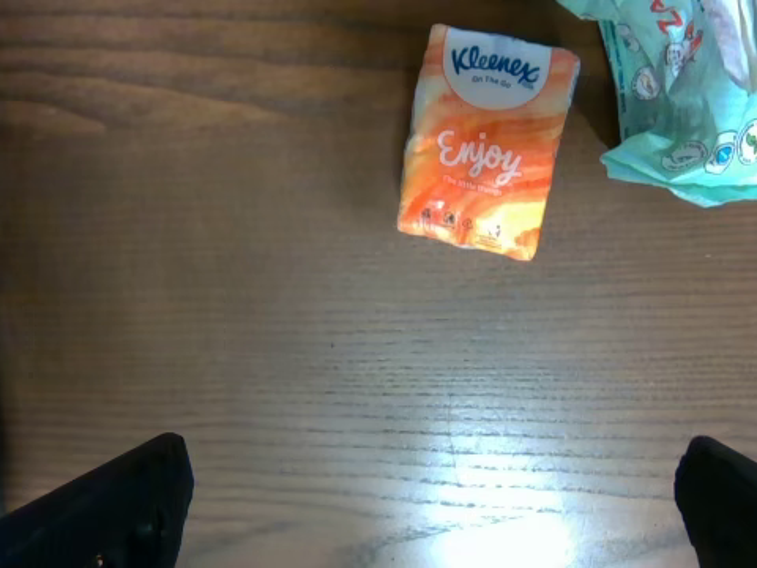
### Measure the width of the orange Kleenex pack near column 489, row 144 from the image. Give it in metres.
Approximately 0.052 m.

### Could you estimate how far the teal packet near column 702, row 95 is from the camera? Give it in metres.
About 0.158 m.

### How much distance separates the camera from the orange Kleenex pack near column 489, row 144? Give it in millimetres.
Roughly 175 mm.

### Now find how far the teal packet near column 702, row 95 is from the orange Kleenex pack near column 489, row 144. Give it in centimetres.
It's about 6.7 cm.

